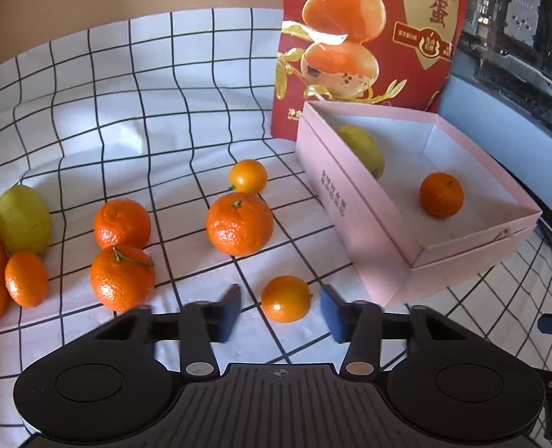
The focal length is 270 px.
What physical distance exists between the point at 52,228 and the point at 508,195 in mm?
459

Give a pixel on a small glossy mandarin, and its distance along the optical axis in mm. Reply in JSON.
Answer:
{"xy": [286, 299], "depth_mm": 151}

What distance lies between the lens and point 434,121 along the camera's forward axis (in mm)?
297

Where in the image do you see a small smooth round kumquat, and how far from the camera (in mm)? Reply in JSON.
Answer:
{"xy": [248, 177], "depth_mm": 224}

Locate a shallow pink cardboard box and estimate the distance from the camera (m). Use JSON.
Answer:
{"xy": [355, 218], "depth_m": 0.189}

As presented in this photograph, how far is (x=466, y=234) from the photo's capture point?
0.23m

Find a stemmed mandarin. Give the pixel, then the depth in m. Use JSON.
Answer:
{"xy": [122, 277], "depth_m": 0.139}

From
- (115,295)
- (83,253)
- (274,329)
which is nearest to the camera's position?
(115,295)

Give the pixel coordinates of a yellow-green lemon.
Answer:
(23, 219)

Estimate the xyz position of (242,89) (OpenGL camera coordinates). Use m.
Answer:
(-0.042, 0.167, -0.306)

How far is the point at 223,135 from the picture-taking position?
0.925 ft

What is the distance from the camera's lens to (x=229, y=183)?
10.09 inches

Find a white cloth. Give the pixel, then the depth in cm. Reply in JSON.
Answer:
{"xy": [134, 105], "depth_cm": 22.0}

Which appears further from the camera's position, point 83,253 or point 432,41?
point 432,41

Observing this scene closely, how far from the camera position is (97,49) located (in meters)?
0.20

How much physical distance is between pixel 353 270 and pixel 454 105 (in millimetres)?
339

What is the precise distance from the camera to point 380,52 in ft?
0.77

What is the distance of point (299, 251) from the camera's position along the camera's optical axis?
8.08 inches

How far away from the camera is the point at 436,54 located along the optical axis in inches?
9.65

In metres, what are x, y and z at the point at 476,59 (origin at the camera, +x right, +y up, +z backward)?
(0.332, 0.275, -0.297)

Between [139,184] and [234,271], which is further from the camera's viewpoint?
[139,184]

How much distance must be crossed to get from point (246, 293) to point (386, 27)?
0.962ft

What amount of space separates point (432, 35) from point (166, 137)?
326 millimetres
